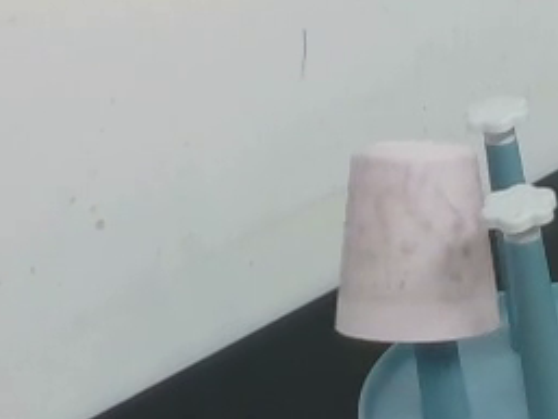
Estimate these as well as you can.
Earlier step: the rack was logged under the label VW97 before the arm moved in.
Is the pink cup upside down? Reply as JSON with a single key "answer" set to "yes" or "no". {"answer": "yes"}
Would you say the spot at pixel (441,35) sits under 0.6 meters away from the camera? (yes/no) no
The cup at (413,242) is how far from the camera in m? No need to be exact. approximately 0.59 meters
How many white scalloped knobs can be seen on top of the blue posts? There are two white scalloped knobs.
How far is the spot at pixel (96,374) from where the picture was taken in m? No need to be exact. approximately 0.78 meters
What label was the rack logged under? The rack was logged under the label VW97.
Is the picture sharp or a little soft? The picture is a little soft, with blurry fine detail.
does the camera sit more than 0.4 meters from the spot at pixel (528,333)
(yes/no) yes
